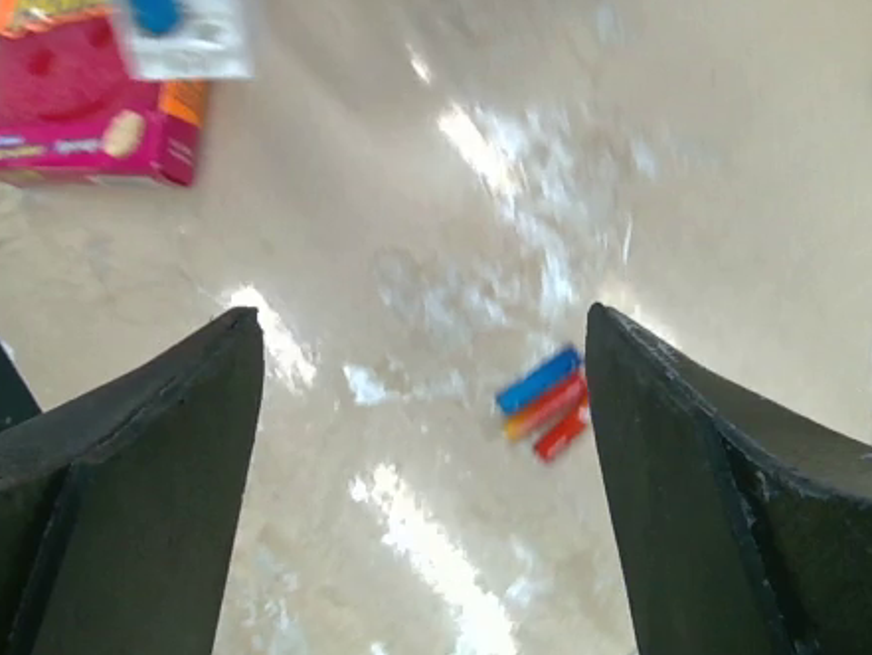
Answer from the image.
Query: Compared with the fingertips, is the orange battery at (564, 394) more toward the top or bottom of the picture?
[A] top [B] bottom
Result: [B]
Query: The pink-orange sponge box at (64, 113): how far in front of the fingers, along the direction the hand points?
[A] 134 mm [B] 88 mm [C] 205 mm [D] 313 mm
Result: [C]
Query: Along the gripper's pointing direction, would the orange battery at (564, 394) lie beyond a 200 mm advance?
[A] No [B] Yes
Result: [A]
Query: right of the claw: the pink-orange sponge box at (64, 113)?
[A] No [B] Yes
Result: [A]
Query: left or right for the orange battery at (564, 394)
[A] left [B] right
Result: [B]
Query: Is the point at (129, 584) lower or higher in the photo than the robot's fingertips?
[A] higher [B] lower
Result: [B]
